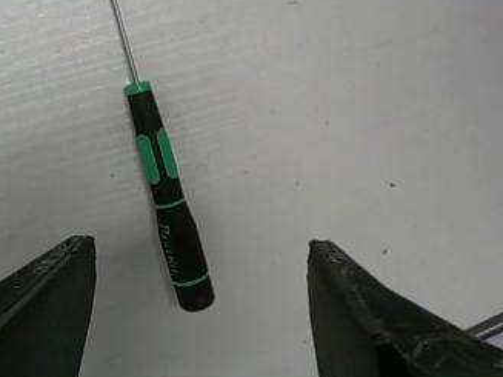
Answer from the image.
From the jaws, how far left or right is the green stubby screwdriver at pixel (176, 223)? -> Maybe 13 mm left.
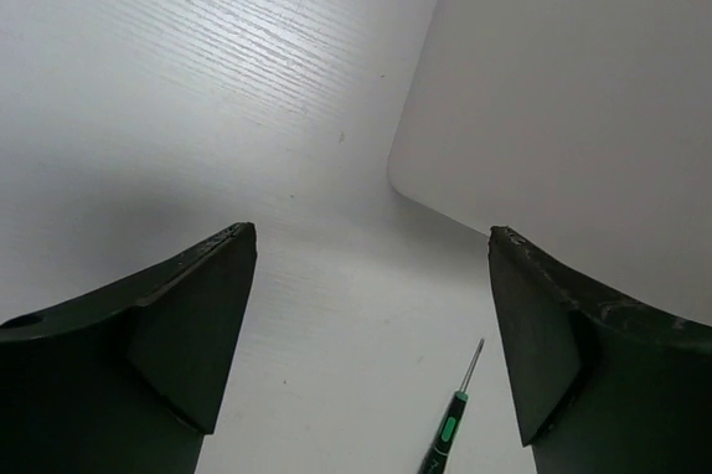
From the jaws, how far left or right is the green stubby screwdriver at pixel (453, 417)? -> Maybe 60 mm right.
